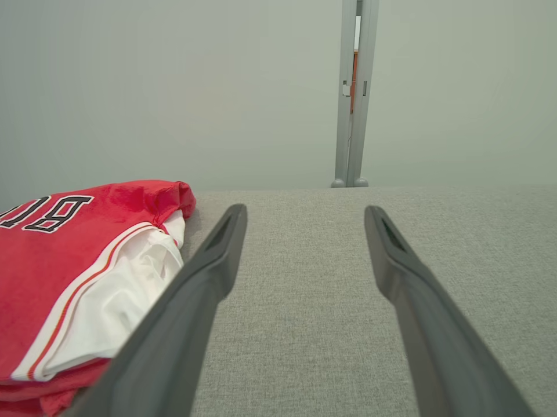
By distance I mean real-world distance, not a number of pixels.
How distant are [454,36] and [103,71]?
2.635 ft

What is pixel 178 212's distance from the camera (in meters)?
0.34

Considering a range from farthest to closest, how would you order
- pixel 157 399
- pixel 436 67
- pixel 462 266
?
pixel 436 67, pixel 462 266, pixel 157 399

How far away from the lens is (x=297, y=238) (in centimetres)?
33.5

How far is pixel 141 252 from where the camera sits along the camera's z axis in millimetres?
263

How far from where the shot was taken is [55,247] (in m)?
0.26

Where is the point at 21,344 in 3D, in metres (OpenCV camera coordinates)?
(-0.169, 0.090, 0.190)

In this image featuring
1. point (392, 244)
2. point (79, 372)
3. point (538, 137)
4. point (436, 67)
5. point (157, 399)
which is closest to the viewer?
point (157, 399)

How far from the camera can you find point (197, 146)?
733mm

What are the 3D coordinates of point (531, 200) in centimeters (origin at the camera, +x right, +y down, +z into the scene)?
(38.0, -1.1, 39.3)

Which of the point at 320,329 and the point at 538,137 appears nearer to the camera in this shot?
the point at 320,329

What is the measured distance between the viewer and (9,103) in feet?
2.21

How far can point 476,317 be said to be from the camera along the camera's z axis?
228 millimetres

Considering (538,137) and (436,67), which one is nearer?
(436,67)

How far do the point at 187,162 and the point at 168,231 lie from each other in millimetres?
492

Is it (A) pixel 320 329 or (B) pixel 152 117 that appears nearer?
(A) pixel 320 329

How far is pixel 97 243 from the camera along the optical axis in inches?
10.90

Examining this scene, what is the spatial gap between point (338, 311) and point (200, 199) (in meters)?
0.28

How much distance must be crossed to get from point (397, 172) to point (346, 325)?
636mm

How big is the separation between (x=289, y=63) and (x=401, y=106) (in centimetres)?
29.7

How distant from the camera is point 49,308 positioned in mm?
215

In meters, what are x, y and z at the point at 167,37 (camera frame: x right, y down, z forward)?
(-0.241, -0.374, 0.612)

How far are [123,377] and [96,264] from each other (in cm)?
23.9
